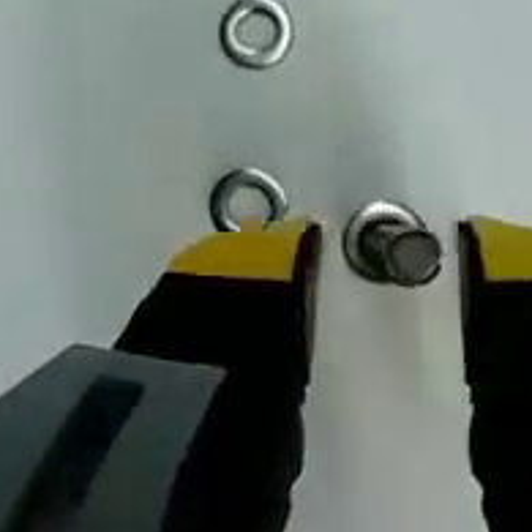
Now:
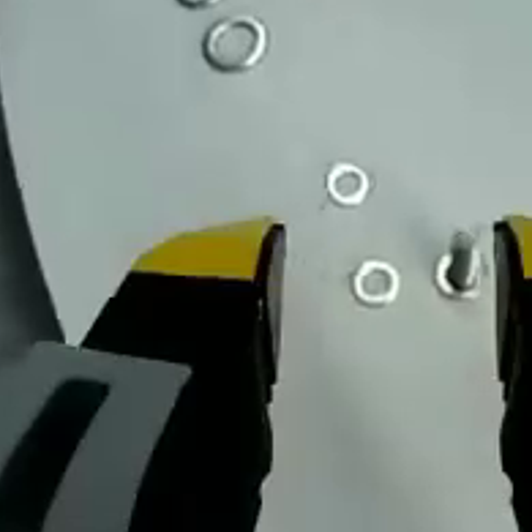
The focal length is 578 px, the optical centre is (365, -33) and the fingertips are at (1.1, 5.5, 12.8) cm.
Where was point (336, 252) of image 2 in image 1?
[213, 137]
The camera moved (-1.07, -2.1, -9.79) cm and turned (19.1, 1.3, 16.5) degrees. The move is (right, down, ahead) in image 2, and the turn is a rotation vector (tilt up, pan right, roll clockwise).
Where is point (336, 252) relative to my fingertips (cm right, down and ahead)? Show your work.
Same point in image 1: (213, 137)
Lens distortion: too large to triangulate
Estimated depth ≈ 21.4 cm
Right of the camera ≈ -1.2 cm
Down from the camera ≈ 11.6 cm
From the fingertips = (right, down, depth) - fingertips = (-1.2, 11.6, 21.4) - (1.1, 5.5, 12.8) = (-2.3, 6.1, 8.6) cm
If I closed now, would that point be between the fingertips? no
